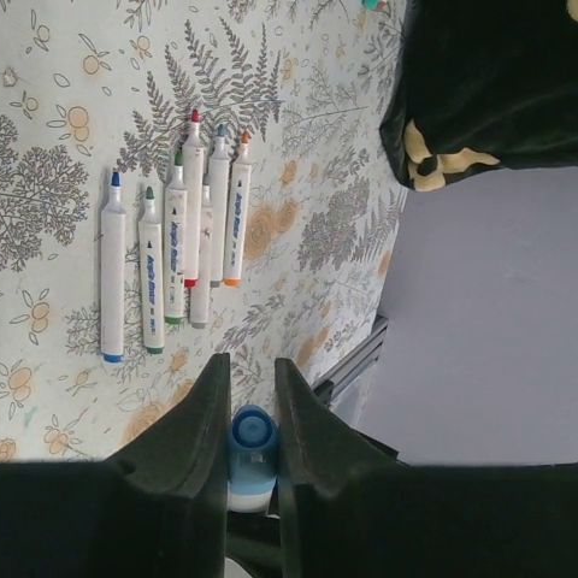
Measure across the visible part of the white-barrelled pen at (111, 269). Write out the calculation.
Actual size ≈ 10.7 cm
Edge pixels: (111, 361), (113, 172)
Apparent size = √((113 − 111)² + (361 − 172)²) = 189 px
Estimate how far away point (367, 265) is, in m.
0.68
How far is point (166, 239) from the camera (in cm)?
31.4
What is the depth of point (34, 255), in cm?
24.4
